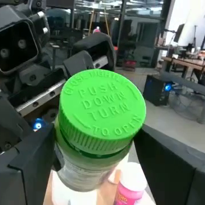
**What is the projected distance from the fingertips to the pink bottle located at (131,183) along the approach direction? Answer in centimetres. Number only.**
10.1

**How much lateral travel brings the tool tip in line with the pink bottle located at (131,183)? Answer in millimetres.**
right by 57

